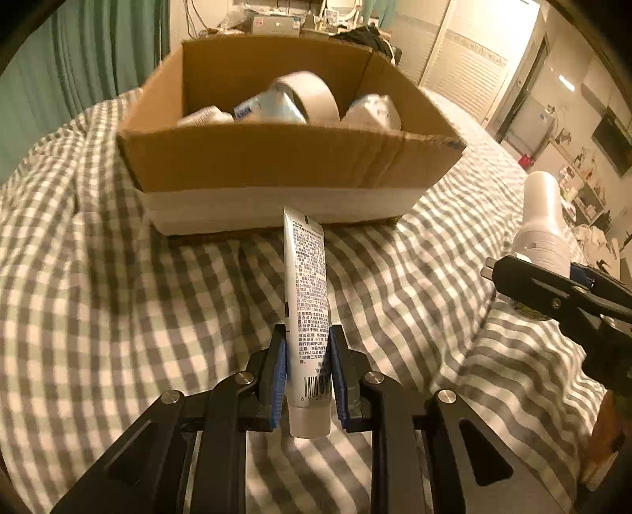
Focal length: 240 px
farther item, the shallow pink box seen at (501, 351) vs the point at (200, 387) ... No shallow pink box in view
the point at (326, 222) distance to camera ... 19.0 cm
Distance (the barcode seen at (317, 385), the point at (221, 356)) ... 7.2 cm
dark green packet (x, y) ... No dark green packet in this image
